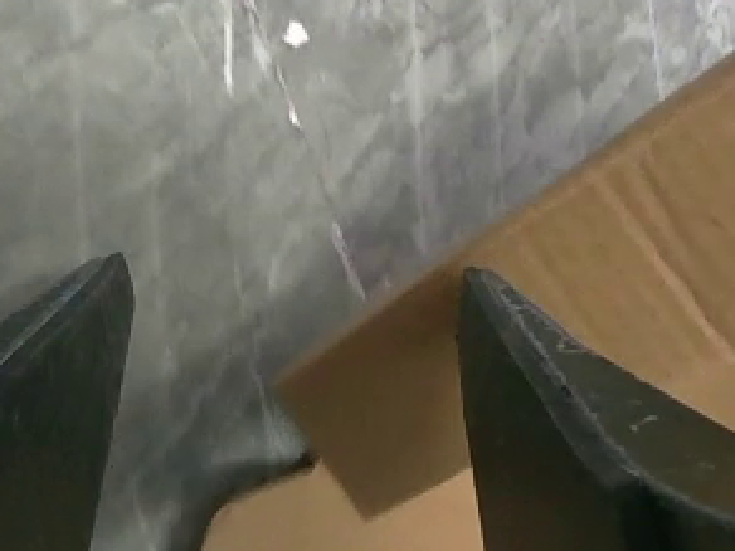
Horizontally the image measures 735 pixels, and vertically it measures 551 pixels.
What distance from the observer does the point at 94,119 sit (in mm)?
182

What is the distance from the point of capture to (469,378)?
14.0 centimetres

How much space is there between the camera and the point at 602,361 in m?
0.107

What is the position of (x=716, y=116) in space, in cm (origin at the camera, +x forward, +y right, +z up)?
(14.3, 5.1, 2.3)

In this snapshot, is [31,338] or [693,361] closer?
[31,338]

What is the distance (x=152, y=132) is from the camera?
19.0cm

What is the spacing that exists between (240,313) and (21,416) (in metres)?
0.102

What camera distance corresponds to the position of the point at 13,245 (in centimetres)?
17.2

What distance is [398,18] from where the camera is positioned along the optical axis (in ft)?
0.766

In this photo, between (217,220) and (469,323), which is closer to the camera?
(469,323)

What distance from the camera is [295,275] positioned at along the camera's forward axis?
0.212 metres

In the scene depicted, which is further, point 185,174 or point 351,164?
point 351,164

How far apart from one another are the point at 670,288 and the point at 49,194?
0.108 m

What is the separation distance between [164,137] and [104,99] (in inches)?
0.56

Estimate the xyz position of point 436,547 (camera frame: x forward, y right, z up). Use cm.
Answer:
(21.5, 1.4, -5.7)

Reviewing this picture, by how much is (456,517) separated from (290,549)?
0.131ft

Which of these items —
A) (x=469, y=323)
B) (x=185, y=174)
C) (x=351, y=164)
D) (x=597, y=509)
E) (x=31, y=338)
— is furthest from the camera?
(x=351, y=164)

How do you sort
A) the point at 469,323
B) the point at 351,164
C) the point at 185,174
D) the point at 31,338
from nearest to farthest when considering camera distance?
1. the point at 31,338
2. the point at 469,323
3. the point at 185,174
4. the point at 351,164

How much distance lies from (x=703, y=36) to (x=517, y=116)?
0.101m

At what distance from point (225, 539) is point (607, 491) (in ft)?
0.441

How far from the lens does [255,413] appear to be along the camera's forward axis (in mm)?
205

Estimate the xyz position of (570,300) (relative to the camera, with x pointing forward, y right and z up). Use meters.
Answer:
(0.154, 0.031, -0.004)

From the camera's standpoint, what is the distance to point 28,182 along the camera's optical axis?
0.571 ft
